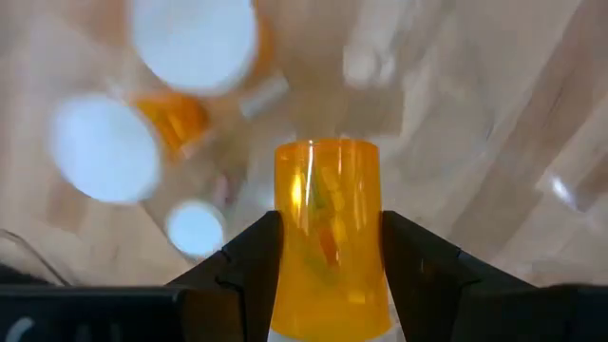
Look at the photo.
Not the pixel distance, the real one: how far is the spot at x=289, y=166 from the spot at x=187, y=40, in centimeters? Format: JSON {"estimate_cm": 6.2}
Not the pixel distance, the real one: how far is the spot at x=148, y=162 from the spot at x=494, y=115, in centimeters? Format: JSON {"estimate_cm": 19.1}
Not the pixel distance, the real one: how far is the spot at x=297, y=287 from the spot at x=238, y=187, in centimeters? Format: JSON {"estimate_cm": 12.2}
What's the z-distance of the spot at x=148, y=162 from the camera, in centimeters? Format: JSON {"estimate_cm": 12.8}
